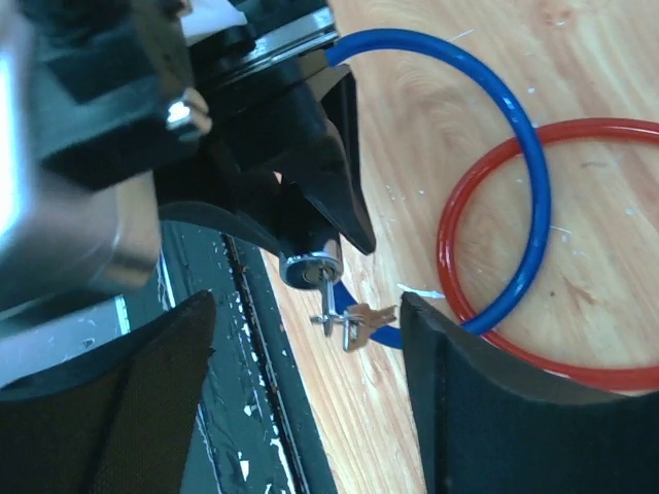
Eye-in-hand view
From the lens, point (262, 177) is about 0.174 metres away.
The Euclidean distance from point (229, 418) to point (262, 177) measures 0.254 metres.
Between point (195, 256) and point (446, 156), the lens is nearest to point (446, 156).
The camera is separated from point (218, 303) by 0.379 metres.
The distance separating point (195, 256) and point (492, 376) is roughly 0.350 metres.
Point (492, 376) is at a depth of 0.077 metres.
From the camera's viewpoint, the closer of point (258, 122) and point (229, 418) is point (258, 122).
